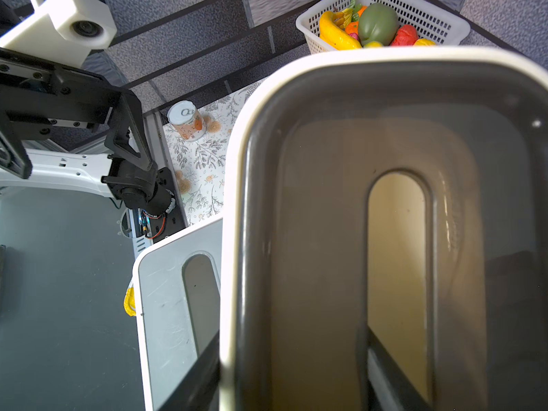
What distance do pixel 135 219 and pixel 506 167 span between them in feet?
2.089

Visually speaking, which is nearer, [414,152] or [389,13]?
[414,152]

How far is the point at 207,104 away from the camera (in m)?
0.692

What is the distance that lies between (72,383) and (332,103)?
0.628m

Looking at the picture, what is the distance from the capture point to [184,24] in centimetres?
60.4

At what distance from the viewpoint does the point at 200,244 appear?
24.3 cm

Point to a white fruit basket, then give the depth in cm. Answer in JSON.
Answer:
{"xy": [439, 25], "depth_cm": 52.7}

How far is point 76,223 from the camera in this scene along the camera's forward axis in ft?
1.975

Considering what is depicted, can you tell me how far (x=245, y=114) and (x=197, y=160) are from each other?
57.0 centimetres

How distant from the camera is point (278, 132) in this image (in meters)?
0.075

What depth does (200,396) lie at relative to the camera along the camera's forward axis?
67mm

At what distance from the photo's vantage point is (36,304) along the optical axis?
0.528 m

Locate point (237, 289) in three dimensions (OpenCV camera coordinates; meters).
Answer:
(-0.011, 0.025, 0.074)

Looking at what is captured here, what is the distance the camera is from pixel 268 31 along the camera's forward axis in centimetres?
67.1

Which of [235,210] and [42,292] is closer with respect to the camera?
[235,210]

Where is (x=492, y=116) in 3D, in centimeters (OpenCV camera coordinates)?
(7.4, -2.8, 7.2)

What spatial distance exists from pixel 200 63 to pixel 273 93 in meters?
0.730

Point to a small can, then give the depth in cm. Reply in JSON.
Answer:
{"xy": [187, 121], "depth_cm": 59.0}

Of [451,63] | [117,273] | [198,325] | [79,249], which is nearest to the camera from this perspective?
[451,63]
